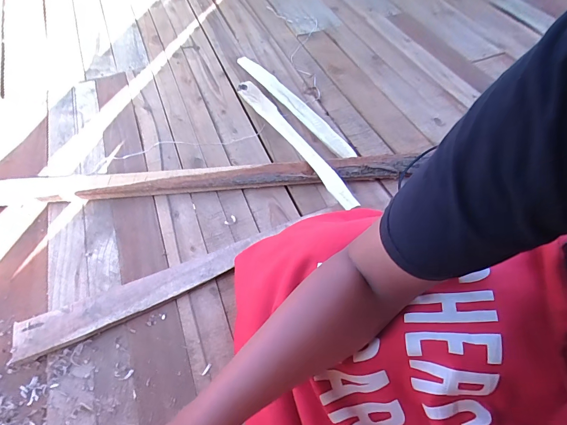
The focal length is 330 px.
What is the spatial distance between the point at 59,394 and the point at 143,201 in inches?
13.58

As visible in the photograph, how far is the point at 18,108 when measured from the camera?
84.0cm

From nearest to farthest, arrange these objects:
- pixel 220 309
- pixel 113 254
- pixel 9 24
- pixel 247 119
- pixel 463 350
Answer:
pixel 463 350
pixel 220 309
pixel 113 254
pixel 247 119
pixel 9 24

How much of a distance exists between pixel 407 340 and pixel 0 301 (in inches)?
25.33

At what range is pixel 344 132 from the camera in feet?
2.600

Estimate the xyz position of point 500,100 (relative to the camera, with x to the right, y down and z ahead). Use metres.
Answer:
(0.130, -0.067, 0.196)

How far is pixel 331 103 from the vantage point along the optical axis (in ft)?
2.795

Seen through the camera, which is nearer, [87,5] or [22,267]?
[22,267]

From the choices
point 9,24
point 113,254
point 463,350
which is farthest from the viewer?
point 9,24

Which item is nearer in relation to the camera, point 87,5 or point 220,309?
point 220,309

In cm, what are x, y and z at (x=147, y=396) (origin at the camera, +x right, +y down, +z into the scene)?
(-19.6, 26.4, 47.0)

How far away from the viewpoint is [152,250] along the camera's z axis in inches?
23.44

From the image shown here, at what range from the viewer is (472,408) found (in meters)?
0.332

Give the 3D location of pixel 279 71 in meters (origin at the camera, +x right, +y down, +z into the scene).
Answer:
(-0.010, -0.400, 0.925)

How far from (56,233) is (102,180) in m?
0.131

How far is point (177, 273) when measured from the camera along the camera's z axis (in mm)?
556

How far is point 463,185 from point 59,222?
0.703 meters

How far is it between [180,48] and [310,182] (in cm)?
66.0

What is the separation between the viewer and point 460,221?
0.744 ft

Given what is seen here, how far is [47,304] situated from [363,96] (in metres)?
0.815

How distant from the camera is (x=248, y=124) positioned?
80.5 centimetres

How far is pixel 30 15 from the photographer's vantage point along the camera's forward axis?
1069 millimetres

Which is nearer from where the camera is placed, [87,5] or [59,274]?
[59,274]
